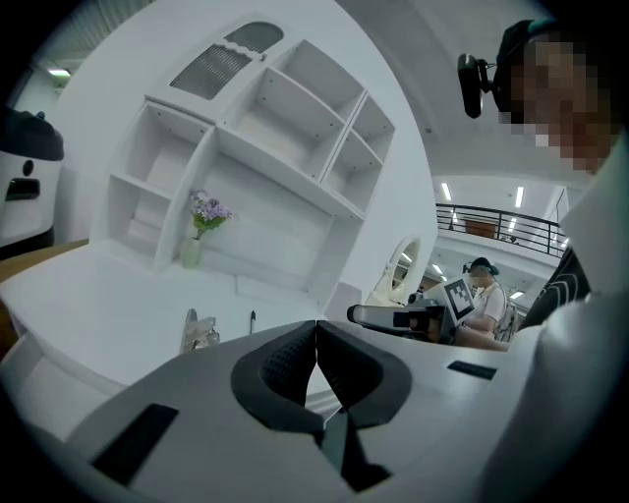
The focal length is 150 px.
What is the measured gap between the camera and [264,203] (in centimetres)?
70.4

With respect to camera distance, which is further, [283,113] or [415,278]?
[415,278]

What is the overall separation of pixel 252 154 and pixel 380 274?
1.356 m

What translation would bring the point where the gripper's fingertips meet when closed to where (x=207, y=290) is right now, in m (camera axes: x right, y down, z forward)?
(-0.386, 0.090, 0.341)

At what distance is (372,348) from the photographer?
0.213ft

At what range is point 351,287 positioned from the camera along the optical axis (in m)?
1.099

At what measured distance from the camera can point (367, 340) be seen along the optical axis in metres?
0.074

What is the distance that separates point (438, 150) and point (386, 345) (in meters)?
6.133

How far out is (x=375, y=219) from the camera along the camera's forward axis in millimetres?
1105

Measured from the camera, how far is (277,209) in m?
0.742

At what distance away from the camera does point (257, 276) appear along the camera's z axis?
0.765 meters

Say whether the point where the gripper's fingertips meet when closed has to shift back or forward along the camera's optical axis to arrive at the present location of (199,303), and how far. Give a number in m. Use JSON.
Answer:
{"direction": "forward", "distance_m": 0.255}

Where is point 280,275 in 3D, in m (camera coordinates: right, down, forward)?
(-0.195, 0.147, 0.830)

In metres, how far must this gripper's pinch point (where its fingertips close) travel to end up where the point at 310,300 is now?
0.749

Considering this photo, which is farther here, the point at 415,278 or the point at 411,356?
the point at 415,278

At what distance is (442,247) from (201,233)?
5.696m

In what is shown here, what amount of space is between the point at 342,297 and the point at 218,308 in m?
0.807

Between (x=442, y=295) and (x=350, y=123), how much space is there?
74.6 centimetres

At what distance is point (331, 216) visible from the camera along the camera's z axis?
36.00 inches

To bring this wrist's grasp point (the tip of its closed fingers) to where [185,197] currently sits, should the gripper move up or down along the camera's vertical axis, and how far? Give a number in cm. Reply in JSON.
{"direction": "up", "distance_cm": 23.1}

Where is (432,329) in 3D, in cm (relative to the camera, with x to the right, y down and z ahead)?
(15.8, 10.7, 15.3)

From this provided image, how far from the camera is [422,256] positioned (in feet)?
5.892

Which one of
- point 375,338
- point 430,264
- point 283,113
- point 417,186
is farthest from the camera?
point 430,264

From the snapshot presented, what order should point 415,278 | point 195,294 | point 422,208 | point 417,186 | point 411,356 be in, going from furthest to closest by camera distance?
point 415,278 > point 422,208 > point 417,186 > point 195,294 > point 411,356

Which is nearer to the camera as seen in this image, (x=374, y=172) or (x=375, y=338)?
(x=375, y=338)

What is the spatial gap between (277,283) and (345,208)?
549 mm

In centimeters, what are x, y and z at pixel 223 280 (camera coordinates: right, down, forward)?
(-39.6, 13.3, 58.1)
